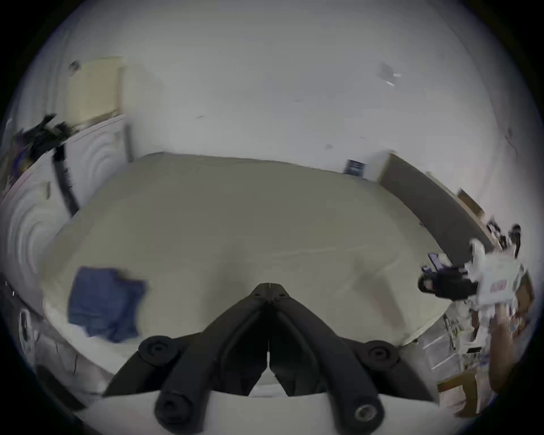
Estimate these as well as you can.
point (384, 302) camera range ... 38.1 cm.
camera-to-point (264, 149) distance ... 107.3 cm.
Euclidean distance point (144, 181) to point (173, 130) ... 51.3 cm.
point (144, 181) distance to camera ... 62.3 cm.
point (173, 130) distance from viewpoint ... 88.3 cm.
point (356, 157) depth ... 116.8 cm.
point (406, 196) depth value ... 88.2 cm.
